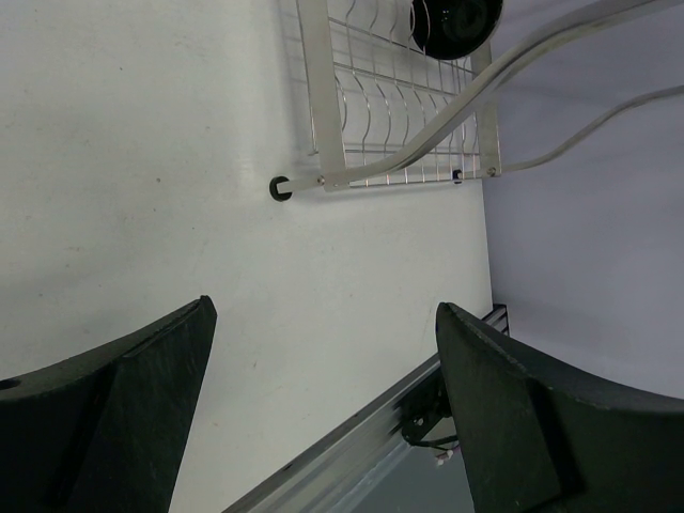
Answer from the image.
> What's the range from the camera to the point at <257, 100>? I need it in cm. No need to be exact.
38
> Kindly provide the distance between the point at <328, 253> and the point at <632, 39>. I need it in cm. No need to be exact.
58
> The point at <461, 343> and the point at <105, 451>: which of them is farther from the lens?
point at <461, 343>
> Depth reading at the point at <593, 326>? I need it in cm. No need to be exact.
74
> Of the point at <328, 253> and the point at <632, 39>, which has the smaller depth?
point at <328, 253>
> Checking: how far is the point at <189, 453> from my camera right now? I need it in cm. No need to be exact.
33
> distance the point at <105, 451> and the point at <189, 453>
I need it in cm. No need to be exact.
29
